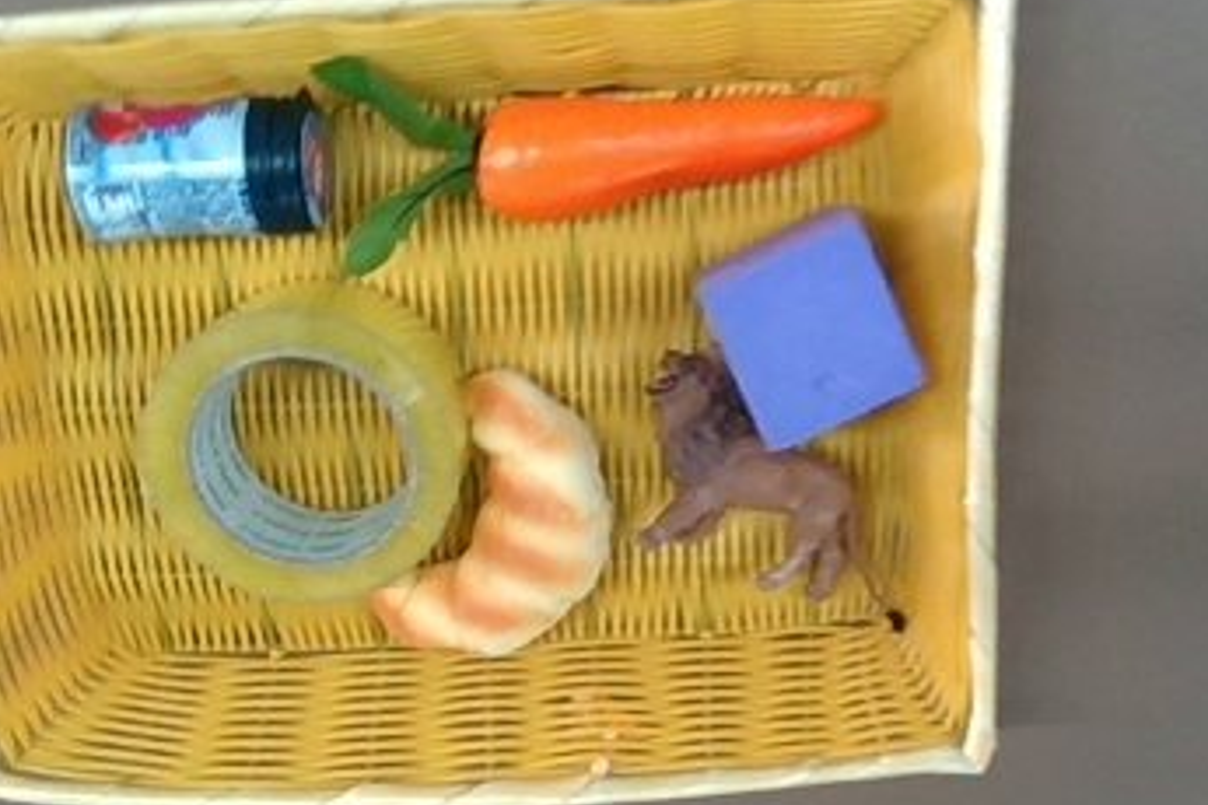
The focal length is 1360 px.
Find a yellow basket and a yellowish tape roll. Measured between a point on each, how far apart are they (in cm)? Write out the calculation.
Yellow basket: pixel (120, 677), depth: about 55.0 cm
Yellowish tape roll: pixel (285, 551), depth: about 49.9 cm
Difference in the image plane: about 10.1 cm
Depth difference = 55.0 - 49.9 = 5.1 cm
Total distance = sqrt(difference in the image plane^2 + depth difference^2) = sqrt(10.1^2 + 5.1^2) = 11.3 cm
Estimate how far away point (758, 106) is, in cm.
47.3
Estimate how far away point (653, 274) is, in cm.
51.3
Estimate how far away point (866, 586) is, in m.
0.540
